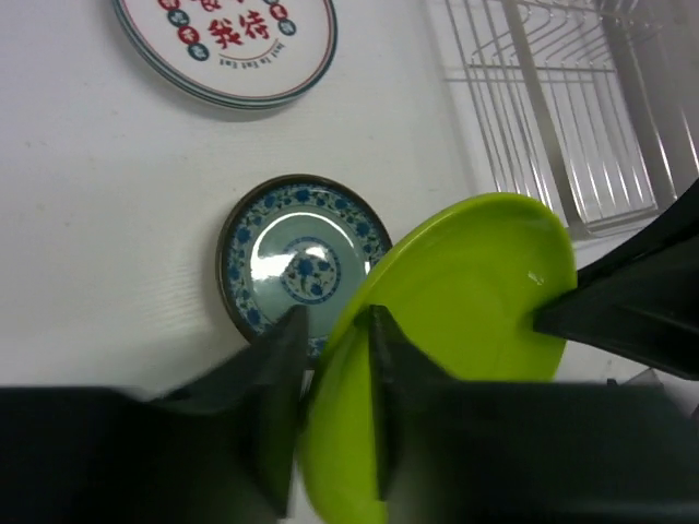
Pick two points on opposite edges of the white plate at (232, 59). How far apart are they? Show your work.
Real size: about 14.7 cm
Opposite edges: (147, 52), (333, 52)
Apparent size = 333 - 147 = 186 px
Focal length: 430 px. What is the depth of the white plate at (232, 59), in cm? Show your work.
Depth = focal length * real size / apparent size = 430 * 14.7 / 186 = 34.0 cm
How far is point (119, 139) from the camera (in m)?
0.302
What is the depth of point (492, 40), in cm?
49.6
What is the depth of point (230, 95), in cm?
32.1
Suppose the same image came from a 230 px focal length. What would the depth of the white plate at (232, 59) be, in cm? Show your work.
Depth = focal length * real size / apparent size = 230 * 14.7 / 186 = 18.2 cm
